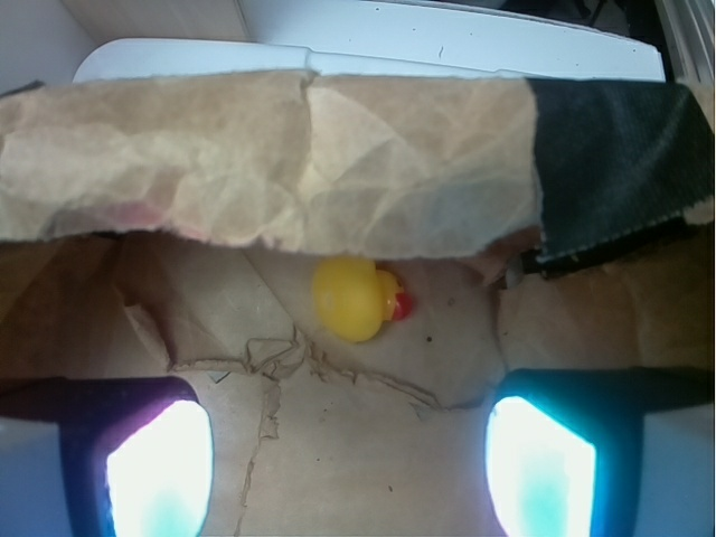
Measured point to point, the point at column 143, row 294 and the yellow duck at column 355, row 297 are 8 centimeters apart.
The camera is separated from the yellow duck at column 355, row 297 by 12 centimeters.
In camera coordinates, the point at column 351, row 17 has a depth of 17 centimeters.
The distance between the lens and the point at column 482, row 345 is 14 centimeters.
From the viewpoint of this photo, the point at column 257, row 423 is 14 centimeters away.
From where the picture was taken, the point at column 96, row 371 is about 14 centimeters away.
